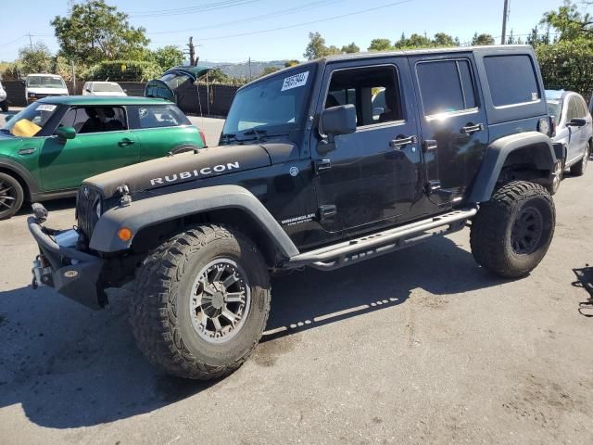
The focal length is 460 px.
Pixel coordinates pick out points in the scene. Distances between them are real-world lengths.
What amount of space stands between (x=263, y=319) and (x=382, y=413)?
1006 millimetres

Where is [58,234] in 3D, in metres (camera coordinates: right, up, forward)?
(-1.87, -0.09, 3.64)

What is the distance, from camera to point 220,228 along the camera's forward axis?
3090mm

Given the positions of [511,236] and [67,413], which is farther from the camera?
[511,236]

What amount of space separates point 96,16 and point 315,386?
46.4m

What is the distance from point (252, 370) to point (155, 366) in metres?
0.67

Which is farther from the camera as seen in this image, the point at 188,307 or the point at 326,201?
the point at 326,201

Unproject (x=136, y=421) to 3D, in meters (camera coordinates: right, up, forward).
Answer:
(-0.94, -1.17, 2.74)

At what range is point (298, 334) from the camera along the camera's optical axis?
3.67 meters

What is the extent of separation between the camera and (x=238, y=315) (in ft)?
10.4

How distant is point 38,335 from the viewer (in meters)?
3.75

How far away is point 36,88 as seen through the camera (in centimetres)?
2395

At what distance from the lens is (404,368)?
10.3ft

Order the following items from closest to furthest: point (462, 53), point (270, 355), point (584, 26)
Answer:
1. point (270, 355)
2. point (462, 53)
3. point (584, 26)

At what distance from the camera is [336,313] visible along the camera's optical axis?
3.98 metres

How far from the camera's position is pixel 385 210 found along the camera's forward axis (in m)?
3.88

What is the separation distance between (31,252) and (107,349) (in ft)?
9.04

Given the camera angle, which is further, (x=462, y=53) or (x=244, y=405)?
(x=462, y=53)

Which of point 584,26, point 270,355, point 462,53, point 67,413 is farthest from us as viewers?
point 584,26

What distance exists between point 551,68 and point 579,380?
17699 millimetres

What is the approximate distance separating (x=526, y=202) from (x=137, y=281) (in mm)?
3559

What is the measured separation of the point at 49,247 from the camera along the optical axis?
10.4ft

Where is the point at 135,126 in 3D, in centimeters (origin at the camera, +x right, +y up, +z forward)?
(-260, 155, 751)
